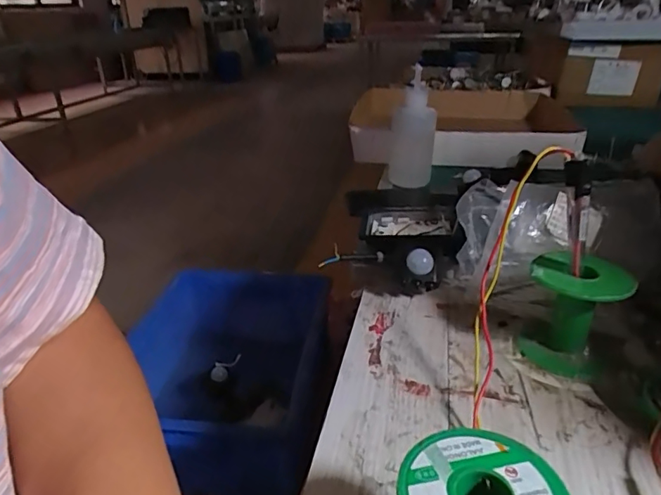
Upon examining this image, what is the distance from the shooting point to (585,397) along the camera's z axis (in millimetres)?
346

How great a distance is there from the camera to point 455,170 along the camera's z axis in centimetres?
77.5

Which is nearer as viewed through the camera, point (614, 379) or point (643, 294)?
point (614, 379)

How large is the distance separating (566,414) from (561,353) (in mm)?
60

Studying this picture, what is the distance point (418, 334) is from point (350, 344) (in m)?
0.058

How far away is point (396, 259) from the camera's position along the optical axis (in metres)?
0.494

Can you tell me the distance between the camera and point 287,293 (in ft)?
2.541

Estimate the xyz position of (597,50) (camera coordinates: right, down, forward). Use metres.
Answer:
(0.583, -0.431, 1.094)

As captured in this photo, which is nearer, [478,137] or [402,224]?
[402,224]

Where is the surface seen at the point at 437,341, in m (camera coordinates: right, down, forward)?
(0.087, 0.076, 0.406)

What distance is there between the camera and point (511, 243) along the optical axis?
44.3 centimetres

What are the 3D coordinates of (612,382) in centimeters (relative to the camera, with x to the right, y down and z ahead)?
(20.2, 9.6, 35.8)

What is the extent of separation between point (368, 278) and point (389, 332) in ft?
0.300

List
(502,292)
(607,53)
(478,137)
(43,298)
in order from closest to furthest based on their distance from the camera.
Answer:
1. (43,298)
2. (502,292)
3. (478,137)
4. (607,53)

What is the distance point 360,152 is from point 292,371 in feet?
1.202

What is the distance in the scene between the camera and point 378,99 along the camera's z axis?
1024 millimetres

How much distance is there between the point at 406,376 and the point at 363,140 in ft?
1.700

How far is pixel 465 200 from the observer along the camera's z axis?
1.566 feet

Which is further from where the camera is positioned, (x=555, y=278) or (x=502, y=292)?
(x=502, y=292)

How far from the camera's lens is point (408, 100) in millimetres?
663

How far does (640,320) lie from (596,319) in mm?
41

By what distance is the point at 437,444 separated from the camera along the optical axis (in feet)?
0.733

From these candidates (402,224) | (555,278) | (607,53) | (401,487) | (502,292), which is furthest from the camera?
(607,53)
